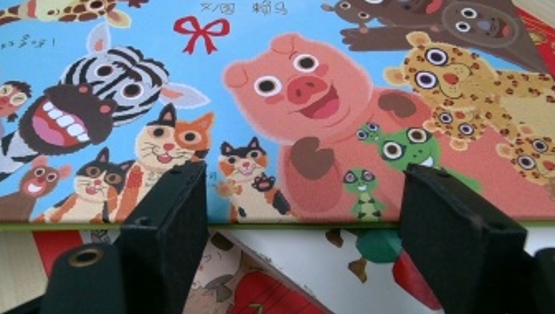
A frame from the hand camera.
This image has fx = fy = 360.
The point at (55, 33) or the point at (534, 141): which one is nearer the camera?
A) the point at (534, 141)
B) the point at (55, 33)
-> A
The point at (251, 128) or the point at (106, 273): which one is nearer the camera?
A) the point at (106, 273)
B) the point at (251, 128)
-> A
How far does the camera sit from the point at (479, 124)?
A) 3 centimeters
B) 11 centimeters
C) 6 centimeters
D) 21 centimeters
-> B
Report the depth value at the point at (420, 134).
A) 11 centimeters
B) 7 centimeters
-> A
What's the camera's distance to the point at (241, 98)?
A) 12 centimeters
B) 7 centimeters
C) 20 centimeters
D) 35 centimeters
-> A
distance from the point at (241, 98) to the point at (479, 124)?
A) 7 centimeters
B) 5 centimeters
C) 3 centimeters
D) 12 centimeters
-> A
